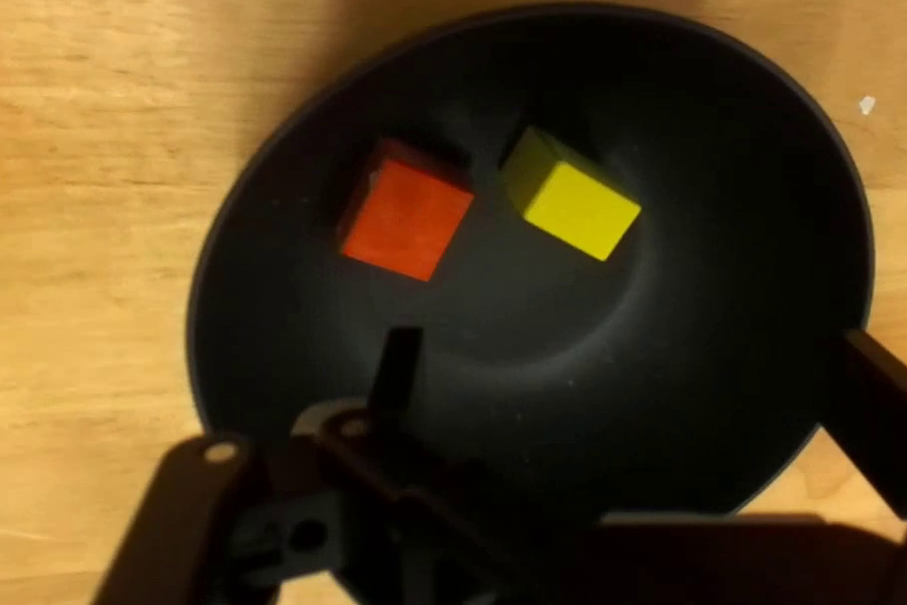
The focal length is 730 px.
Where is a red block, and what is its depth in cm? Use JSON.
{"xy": [410, 218], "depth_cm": 20.2}
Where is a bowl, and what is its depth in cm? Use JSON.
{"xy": [725, 230], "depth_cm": 21.7}
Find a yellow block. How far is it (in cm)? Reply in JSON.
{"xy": [577, 208], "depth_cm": 19.3}
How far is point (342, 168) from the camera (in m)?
0.204
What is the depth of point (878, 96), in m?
0.234
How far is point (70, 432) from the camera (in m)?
0.249
